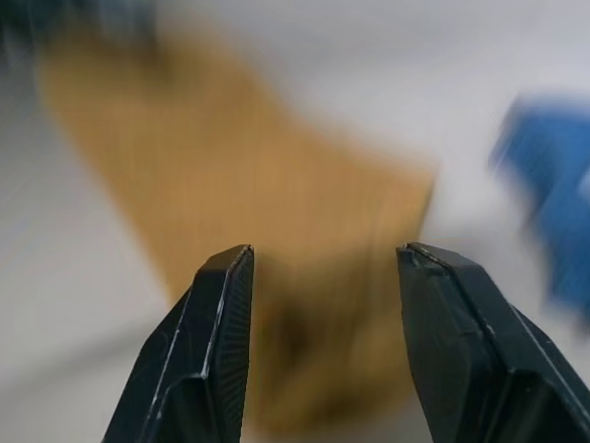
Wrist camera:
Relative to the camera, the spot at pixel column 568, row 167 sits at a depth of 0.140 m.
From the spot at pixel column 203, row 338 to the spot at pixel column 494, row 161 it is 0.142 m.
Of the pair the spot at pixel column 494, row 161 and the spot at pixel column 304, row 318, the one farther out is the spot at pixel column 494, row 161.
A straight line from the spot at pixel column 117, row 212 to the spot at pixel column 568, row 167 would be 0.165 m long.
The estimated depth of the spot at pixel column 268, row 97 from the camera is 0.179 m.
